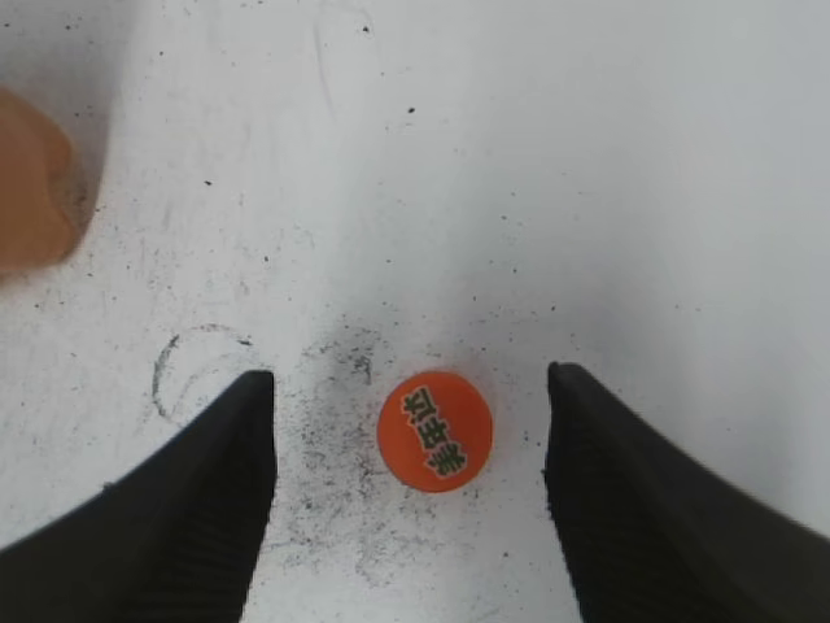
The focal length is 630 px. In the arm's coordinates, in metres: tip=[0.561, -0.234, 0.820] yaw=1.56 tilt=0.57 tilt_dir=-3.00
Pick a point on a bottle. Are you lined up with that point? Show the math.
Bottle: at (33, 195)
Spot straight below the gripper: (423, 410)
Gap right in the picture ≈ -0.093 m
Gap up in the picture ≈ 0.053 m
Picture right, in the arm's axes = (cos(yaw), sin(yaw)) = (cos(1.56), sin(1.56)) = (0.011, 1.000)
Picture up, in the arm's axes = (-sin(yaw), cos(yaw)) = (-1.000, 0.011)
Move = gap right × picture right + gap up × picture up = -0.093 × (0.011, 1.000) + 0.053 × (-1.000, 0.011) = (-0.054, -0.092) m
Goal = tip + move = (0.561, -0.234) + (-0.054, -0.092) = (0.507, -0.326) m
Distance to move = √((-0.054)² + (-0.092)²) = 0.107 m
Lined up (within 0.02 m)? 0.107 ≥ 0.02, so no
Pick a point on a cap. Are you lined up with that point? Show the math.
Cap: at (435, 432)
Spot straight below the gripper: (423, 410)
Gap right in the picture ≈ 0.003 m
Gap up in the picture ≈ -0.005 m
Picture right, in the arm's axes = (cos(yaw), sin(yaw)) = (cos(1.56), sin(1.56)) = (0.011, 1.000)
Picture up, in the arm's axes = (-sin(yaw), cos(yaw)) = (-1.000, 0.011)
Move = gap right × picture right + gap up × picture up = 0.003 × (0.011, 1.000) + (-0.005) × (-1.000, 0.011) = (0.005, 0.003) m
Goal = tip + move = (0.561, -0.234) + (0.005, 0.003) = (0.566, -0.231) m
Distance to move = √(0.005² + 0.003²) = 0.006 m
Lined up (within 0.02 m)? 0.006 < 0.02, so yes
